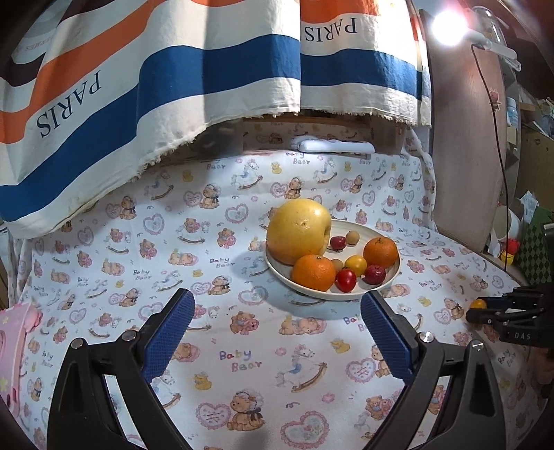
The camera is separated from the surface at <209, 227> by 316 mm.
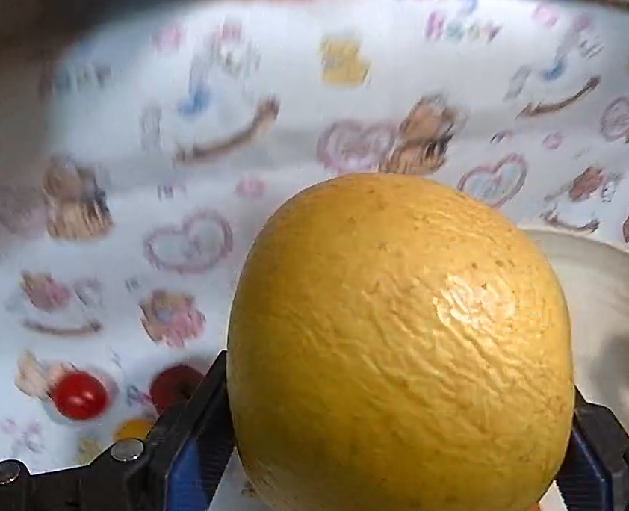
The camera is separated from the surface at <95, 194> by 152 mm.
